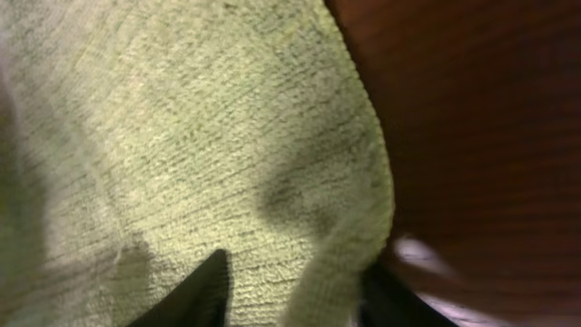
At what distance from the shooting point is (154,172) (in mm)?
127

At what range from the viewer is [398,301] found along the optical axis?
0.201 feet

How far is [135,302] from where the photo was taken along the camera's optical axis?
14.6 cm

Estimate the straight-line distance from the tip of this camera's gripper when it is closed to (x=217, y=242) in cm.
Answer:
3.4

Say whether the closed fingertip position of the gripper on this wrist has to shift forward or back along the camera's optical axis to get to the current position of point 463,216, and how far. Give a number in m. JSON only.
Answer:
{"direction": "back", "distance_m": 0.020}

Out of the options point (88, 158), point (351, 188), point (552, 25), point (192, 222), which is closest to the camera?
point (552, 25)

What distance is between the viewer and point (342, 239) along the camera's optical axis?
86 mm

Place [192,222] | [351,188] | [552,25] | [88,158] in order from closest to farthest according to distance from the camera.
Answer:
[552,25]
[351,188]
[192,222]
[88,158]

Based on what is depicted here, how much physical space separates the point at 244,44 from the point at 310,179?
0.05 metres

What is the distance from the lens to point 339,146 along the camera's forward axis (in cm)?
8.4

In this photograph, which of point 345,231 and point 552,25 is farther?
point 345,231

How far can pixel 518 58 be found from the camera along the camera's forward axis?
0.199 feet

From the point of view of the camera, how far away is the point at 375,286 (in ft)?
0.23

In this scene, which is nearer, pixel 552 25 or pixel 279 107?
pixel 552 25

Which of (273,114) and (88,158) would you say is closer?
(273,114)

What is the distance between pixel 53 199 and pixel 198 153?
11.8cm

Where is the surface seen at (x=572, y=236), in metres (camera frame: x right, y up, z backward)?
(0.062, -0.016, -0.064)

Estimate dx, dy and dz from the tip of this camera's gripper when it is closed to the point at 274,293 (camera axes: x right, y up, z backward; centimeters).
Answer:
(-0.4, -1.2, -0.9)

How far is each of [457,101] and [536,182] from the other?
2.5cm

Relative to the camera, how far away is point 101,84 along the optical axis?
0.13 m

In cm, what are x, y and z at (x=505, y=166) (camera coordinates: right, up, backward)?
(5.0, -0.1, -6.7)

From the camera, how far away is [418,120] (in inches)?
2.89

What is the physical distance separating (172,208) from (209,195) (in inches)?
0.91

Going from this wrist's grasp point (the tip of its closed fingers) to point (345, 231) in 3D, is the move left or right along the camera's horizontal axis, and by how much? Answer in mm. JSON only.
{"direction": "right", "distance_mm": 17}

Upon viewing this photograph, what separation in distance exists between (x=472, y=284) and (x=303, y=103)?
0.220ft

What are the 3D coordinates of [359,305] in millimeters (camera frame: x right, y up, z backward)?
(20, -40, -82)

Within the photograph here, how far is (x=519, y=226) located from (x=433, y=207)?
0.061 ft
